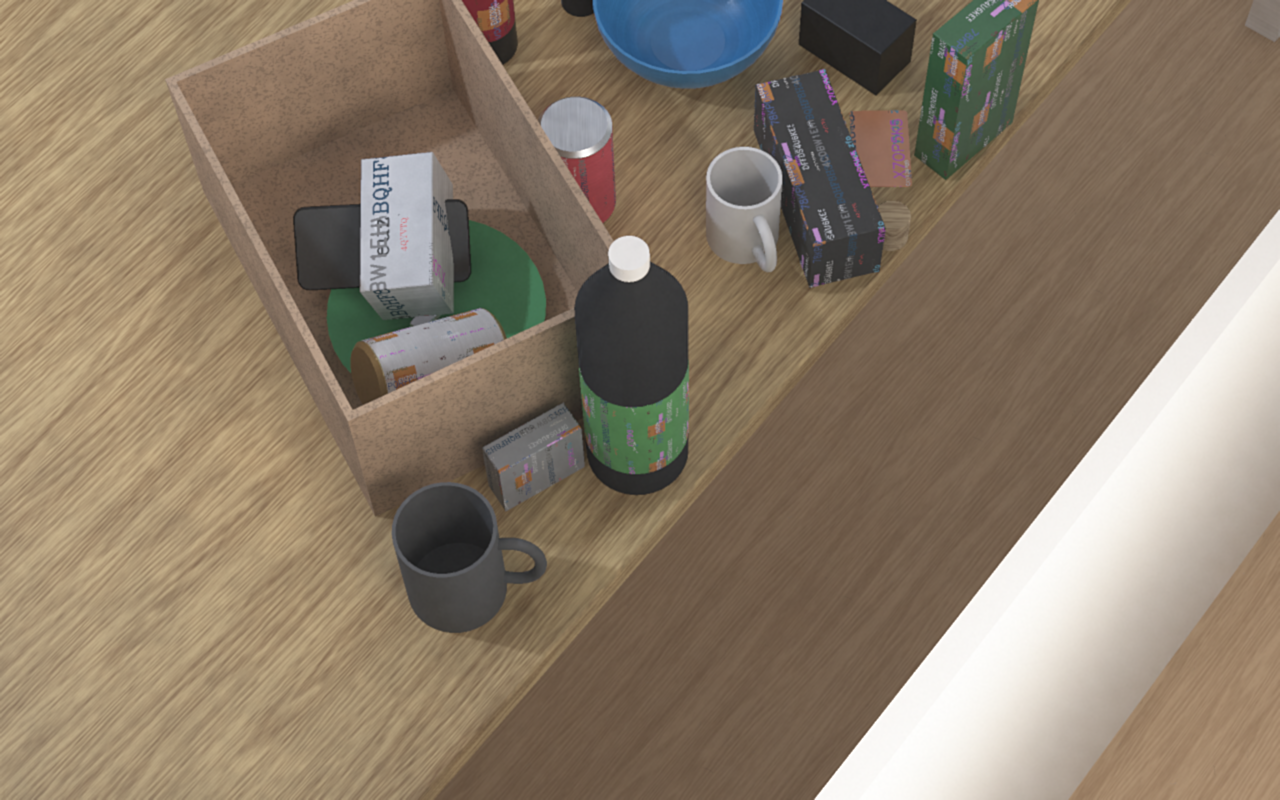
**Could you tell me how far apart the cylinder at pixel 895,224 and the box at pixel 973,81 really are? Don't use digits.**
fourteen centimetres

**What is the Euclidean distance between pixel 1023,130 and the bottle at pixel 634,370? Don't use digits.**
one hundred sixty-four centimetres

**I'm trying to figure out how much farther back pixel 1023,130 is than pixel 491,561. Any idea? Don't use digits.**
one hundred forty-four centimetres

